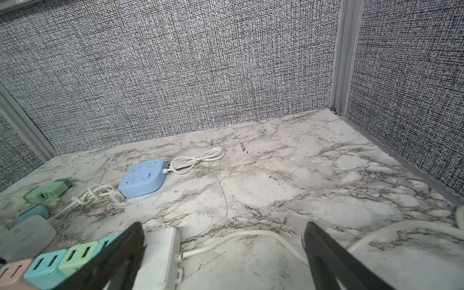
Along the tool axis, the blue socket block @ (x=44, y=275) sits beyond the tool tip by four centimetres.
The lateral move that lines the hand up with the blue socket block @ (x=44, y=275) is twenty-two centimetres left.
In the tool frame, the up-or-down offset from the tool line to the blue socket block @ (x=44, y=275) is fourteen centimetres down.
